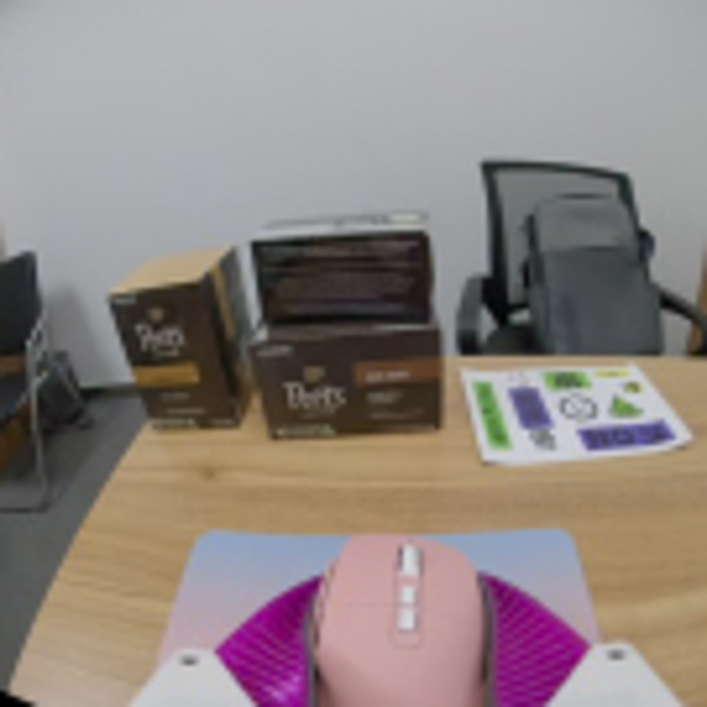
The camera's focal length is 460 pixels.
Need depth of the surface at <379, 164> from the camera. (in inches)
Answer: ~56.3 in
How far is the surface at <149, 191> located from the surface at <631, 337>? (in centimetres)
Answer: ~163.8 cm
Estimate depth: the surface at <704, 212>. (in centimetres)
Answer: ~128.7 cm
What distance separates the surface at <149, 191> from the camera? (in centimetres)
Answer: ~153.1 cm
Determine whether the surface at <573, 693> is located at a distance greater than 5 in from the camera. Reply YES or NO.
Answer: NO
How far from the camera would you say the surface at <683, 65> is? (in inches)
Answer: ~40.7 in
